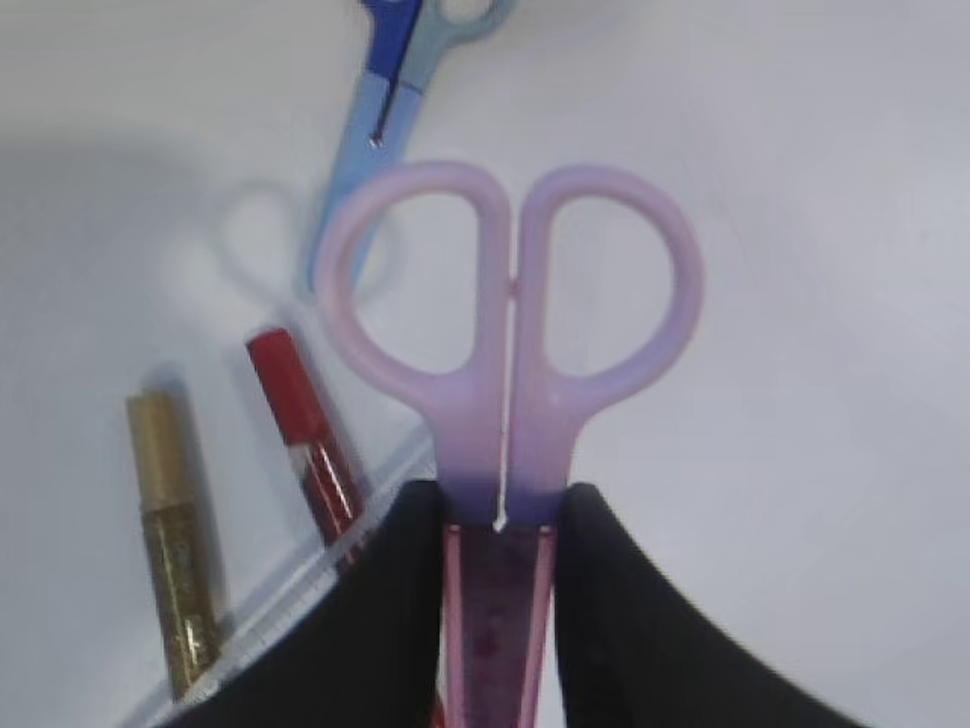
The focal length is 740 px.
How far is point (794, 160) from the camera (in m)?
0.245
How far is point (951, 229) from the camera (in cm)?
24.9
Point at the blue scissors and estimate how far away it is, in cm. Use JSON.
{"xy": [396, 78], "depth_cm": 23.4}
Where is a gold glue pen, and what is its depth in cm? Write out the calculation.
Location: (175, 546)
Edge pixels: (149, 391), (195, 680)
Span in the image = sqrt((195 - 149)**2 + (680 - 391)**2) = 293 px
Actual span ~ 8.2 cm
Depth = focal length * actual span / span in the image = 740 * 8.2 / 293 = 20.7 cm
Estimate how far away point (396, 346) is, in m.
0.231
